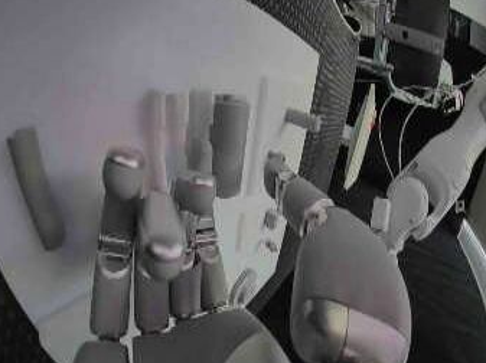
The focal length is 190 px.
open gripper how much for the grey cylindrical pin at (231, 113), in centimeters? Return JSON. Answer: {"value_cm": 2.3}
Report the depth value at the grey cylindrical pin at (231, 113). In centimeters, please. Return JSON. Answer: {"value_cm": 12.3}
